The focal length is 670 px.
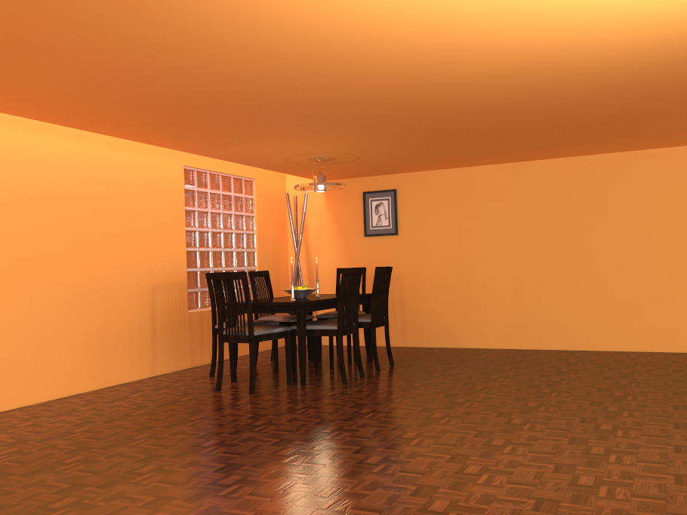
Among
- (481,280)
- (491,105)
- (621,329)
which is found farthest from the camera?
(481,280)

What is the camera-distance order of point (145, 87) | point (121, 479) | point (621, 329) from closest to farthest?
point (121, 479), point (145, 87), point (621, 329)

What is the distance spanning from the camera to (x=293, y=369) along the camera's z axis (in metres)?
4.78

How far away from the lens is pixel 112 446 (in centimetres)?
317

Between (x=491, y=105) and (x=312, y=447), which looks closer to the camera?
(x=312, y=447)

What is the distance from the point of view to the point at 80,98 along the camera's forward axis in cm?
344

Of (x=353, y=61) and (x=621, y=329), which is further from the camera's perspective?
(x=621, y=329)

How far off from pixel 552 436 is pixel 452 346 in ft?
11.0

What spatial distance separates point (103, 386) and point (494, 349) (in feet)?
11.1

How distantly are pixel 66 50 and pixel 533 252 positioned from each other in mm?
4452

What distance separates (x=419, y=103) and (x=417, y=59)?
812 mm

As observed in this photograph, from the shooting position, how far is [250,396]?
427cm

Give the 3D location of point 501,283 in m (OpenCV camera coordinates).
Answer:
(1.46, 0.24, 6.18)

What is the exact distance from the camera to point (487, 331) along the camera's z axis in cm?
623

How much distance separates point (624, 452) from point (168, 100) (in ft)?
9.06

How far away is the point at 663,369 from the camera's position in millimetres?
4740

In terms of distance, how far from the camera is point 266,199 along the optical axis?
269 inches

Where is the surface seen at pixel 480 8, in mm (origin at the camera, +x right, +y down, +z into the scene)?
(491, -892, 2390)

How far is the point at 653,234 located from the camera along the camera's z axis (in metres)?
5.61

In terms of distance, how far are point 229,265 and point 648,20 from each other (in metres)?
4.43

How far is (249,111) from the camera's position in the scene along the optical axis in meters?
3.85

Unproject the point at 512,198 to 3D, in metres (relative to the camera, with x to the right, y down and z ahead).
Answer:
(1.55, -0.54, 6.13)

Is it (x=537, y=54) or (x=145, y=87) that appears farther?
(x=145, y=87)
